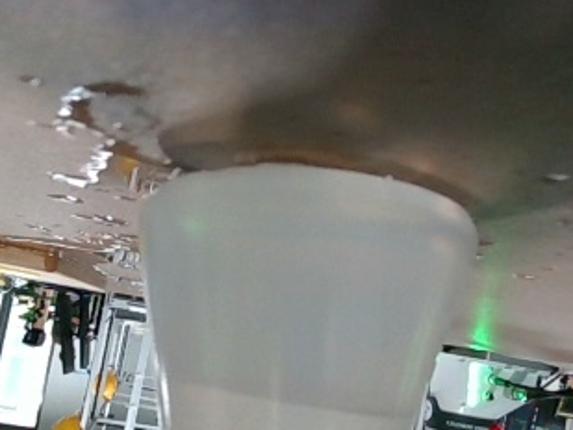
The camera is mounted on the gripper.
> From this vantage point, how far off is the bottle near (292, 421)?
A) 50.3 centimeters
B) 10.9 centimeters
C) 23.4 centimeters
B)
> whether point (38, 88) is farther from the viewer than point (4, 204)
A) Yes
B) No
B)
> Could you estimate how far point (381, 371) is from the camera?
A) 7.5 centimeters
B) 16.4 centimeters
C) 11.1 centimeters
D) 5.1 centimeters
C)
